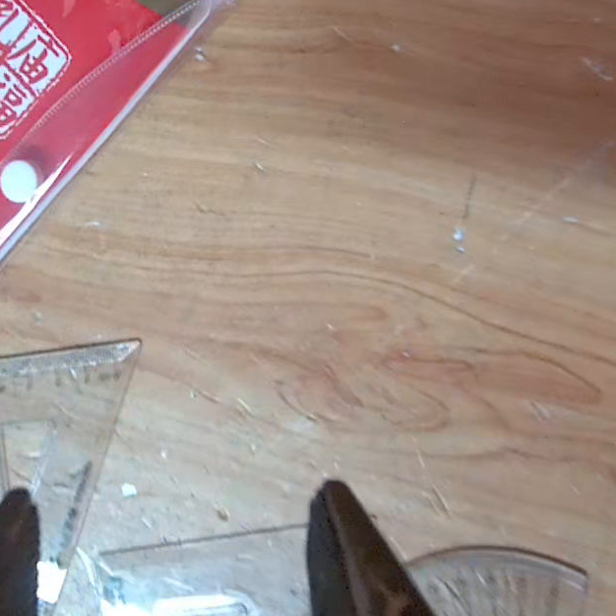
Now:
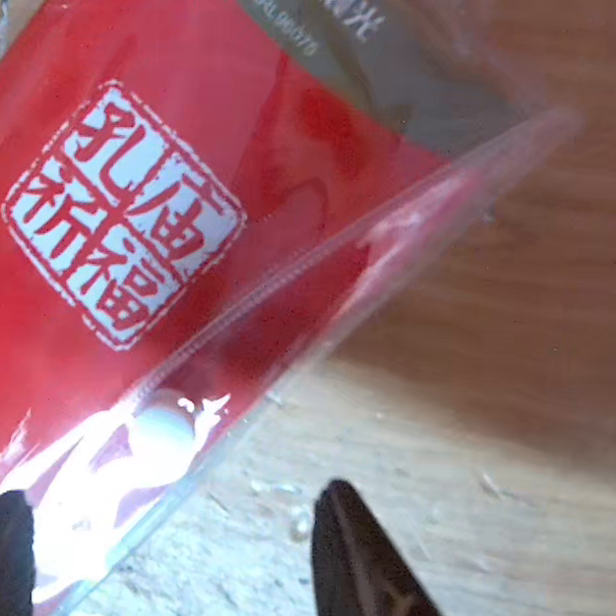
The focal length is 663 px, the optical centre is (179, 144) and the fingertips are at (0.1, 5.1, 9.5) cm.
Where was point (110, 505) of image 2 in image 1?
out of view
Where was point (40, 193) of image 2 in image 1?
out of view
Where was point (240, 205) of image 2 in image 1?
[68, 50]
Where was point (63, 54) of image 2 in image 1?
out of view
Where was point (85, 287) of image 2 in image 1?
out of view
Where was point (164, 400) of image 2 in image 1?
[23, 167]
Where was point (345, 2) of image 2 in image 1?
out of view
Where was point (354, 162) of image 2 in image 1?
[127, 24]
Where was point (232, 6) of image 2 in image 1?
out of view
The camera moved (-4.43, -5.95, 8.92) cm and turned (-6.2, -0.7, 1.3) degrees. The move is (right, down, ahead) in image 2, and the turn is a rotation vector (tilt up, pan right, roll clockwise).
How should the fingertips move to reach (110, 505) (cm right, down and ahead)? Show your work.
In image 1: out of view, so can't triangulate
Depth ≈ 12.8 cm
Right of the camera ≈ -1.3 cm
Down from the camera ≈ 6.5 cm
From the fingertips = (right, down, depth) - fingertips = (-1.3, 6.5, 12.8) - (0.1, 5.1, 9.5) = (-1.4, 1.4, 3.3) cm
Would the fingertips close on that exact spot? no
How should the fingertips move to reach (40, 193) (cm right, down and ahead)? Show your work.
In image 1: out of view, so can't triangulate
Depth ≈ 12.8 cm
Right of the camera = (x - centre x) × depth / focal length = (40 - 179) × 12.8 / 663 = -2.7 cm
Down from the camera = (y - centre y) × depth / focal length = (193 - 144) × 12.8 / 663 = 0.9 cm
From the fingertips = (right, down, depth) - fingertips = (-2.7, 0.9, 12.8) - (0.1, 5.1, 9.5) = (-2.8, -4.2, 3.3) cm
Would the fingertips close on that exact spot? no
